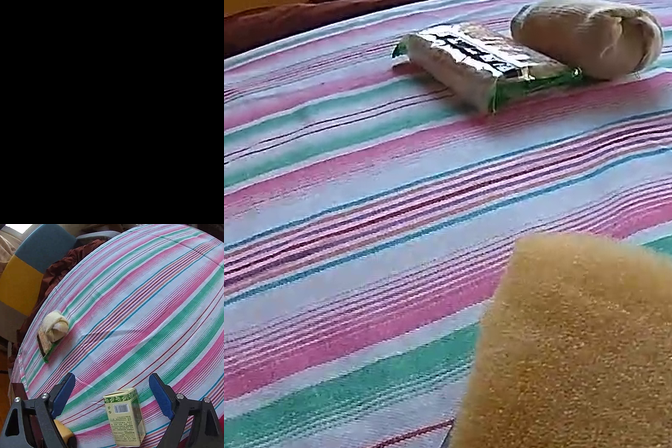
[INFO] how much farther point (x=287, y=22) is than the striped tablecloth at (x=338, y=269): 0.23 m
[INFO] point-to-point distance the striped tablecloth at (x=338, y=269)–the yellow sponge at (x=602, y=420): 0.11 m
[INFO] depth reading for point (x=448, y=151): 0.23 m
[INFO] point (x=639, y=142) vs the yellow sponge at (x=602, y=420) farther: point (x=639, y=142)
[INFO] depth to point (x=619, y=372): 0.09 m
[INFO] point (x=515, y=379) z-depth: 0.09 m
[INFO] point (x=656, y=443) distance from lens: 0.08 m
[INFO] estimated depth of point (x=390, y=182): 0.21 m
